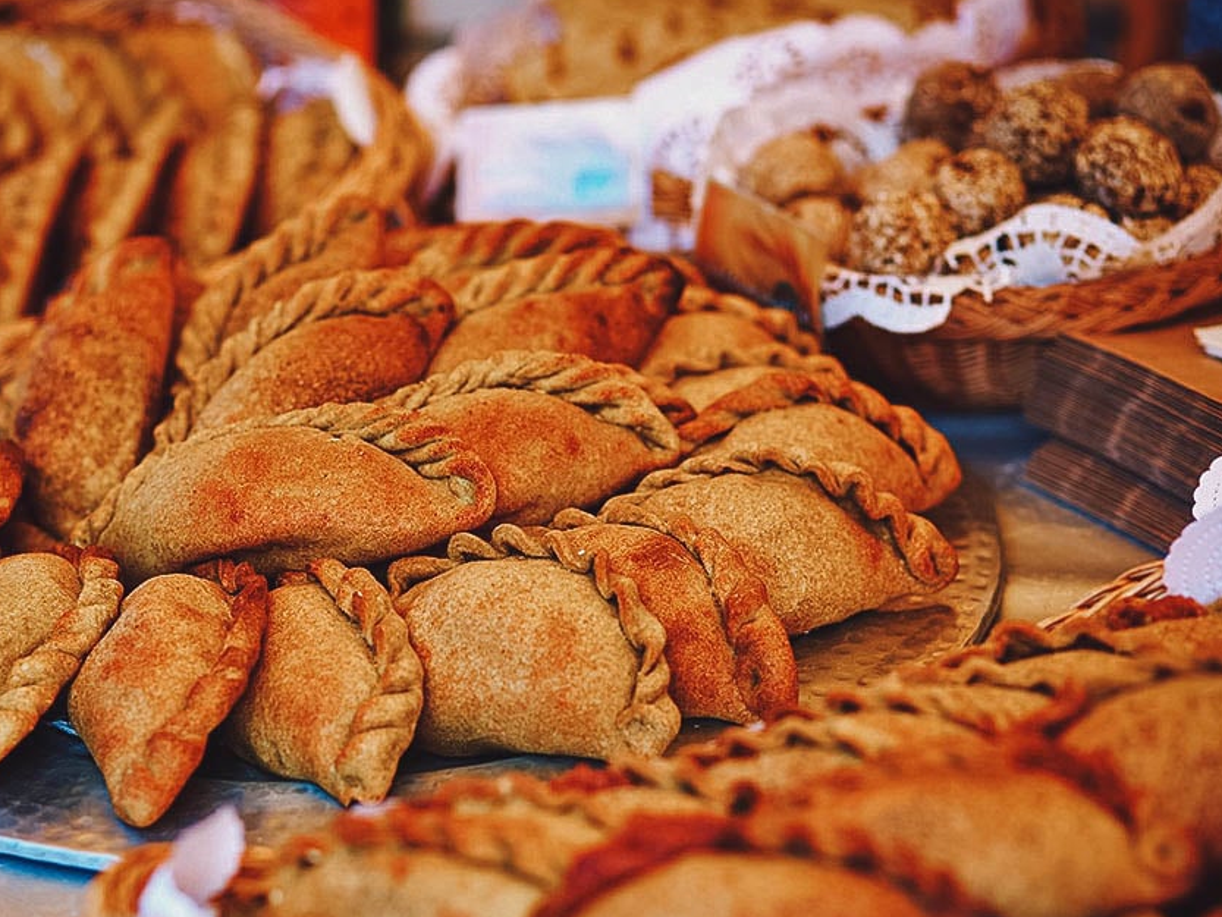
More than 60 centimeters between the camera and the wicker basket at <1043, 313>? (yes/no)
Yes

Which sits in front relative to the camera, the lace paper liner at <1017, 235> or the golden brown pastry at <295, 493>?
The golden brown pastry

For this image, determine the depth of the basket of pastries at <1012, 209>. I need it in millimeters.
889 millimeters

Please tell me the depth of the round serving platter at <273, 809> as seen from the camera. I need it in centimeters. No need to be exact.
67 centimeters

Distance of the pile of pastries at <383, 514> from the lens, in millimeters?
711 millimeters

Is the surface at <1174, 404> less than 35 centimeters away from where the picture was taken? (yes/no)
No

